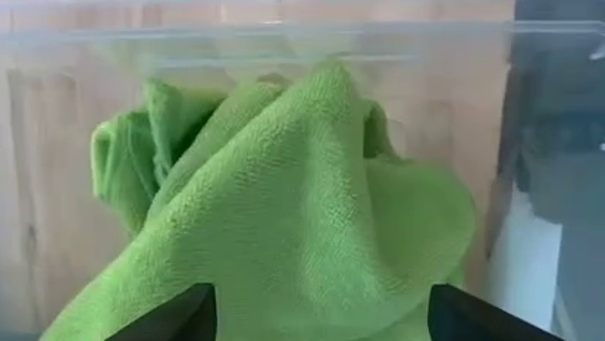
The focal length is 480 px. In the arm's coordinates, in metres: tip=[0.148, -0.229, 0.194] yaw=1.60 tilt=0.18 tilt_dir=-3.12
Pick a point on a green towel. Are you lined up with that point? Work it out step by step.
Green towel: at (282, 209)
Going straight down, the gripper lands at: (310, 238)
Offset right in the image ≈ -0.011 m
Offset up in the image ≈ 0.012 m
Image right, in the arm's axes = (cos(yaw), sin(yaw)) = (cos(1.60), sin(1.60)) = (-0.029, 1.000)
Image up, in the arm's axes = (-sin(yaw), cos(yaw)) = (-1.000, -0.029)
Move = offset right · image right + offset up · image up = -0.011 · (-0.029, 1.000) + 0.012 · (-1.000, -0.029) = (-0.012, -0.011) m
New position = tip + move = (0.148, -0.229) + (-0.012, -0.011) = (0.136, -0.240) m
Length of the move = √((-0.012)² + (-0.011)²) = 0.016 m
Lined up (within 0.02 m)? 0.016 < 0.02, so yes
